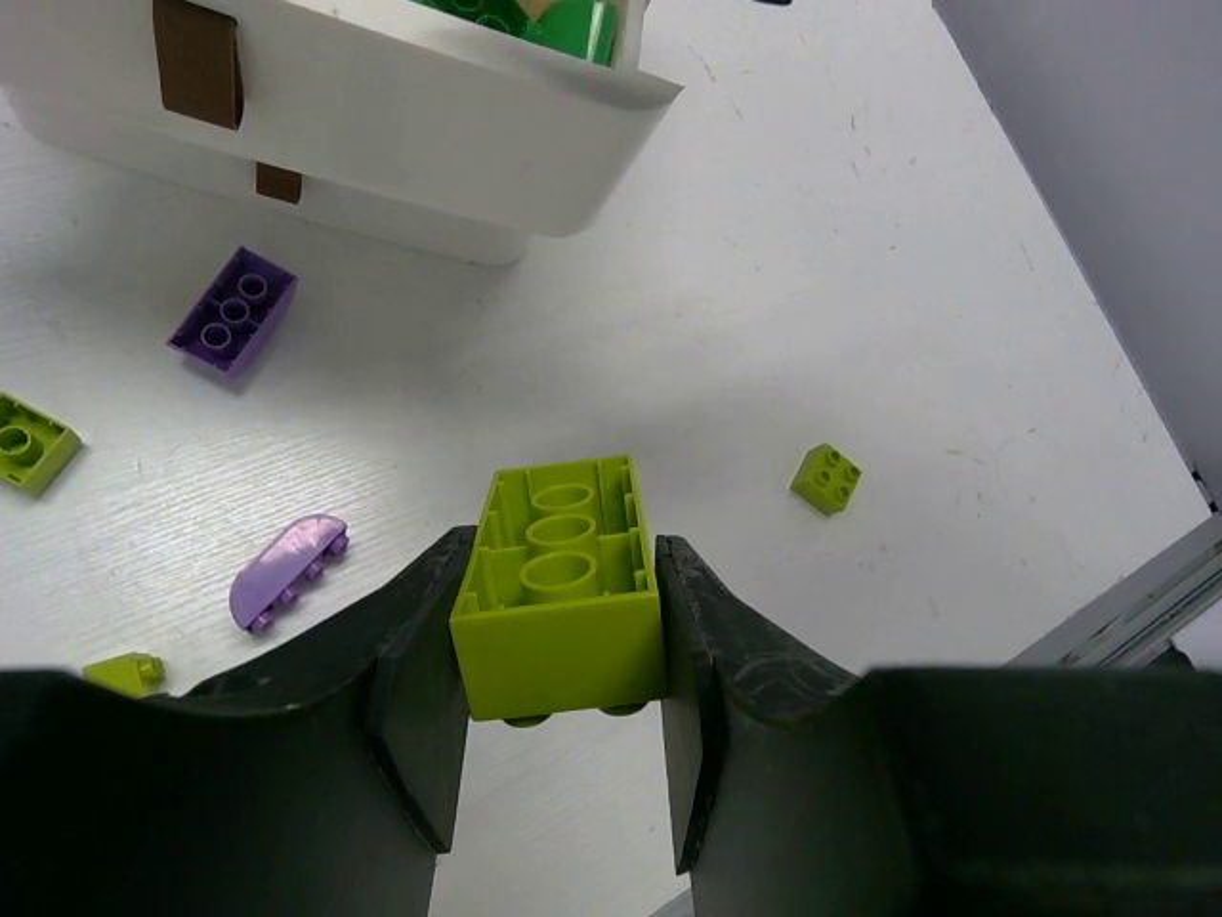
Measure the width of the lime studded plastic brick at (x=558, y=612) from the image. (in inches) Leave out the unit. 1.2
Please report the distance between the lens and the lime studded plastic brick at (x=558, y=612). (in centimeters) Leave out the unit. 11.3
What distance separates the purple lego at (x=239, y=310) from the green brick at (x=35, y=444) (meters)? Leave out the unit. 0.108
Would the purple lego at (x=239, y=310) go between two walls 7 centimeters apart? Yes
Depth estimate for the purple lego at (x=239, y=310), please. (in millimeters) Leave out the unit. 375
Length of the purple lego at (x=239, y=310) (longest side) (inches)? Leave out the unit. 2.4
